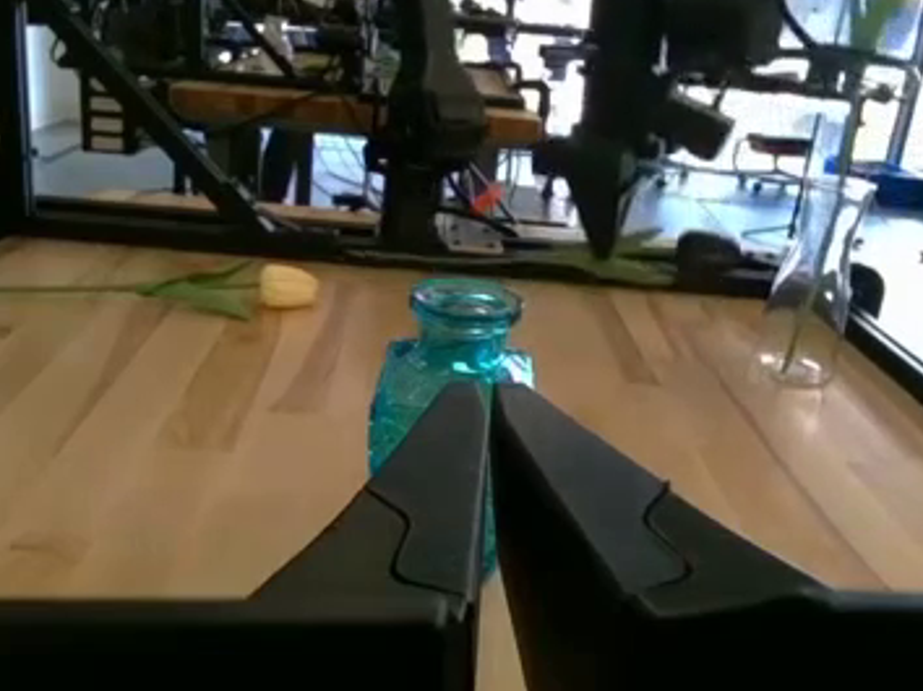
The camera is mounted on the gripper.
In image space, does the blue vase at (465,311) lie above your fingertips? Yes.
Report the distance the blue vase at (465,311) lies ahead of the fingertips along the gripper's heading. Around 0.215 metres to go.
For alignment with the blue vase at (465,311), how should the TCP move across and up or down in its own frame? It's 0.006 metres right and 0.074 metres down.
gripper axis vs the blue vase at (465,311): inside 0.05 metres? no
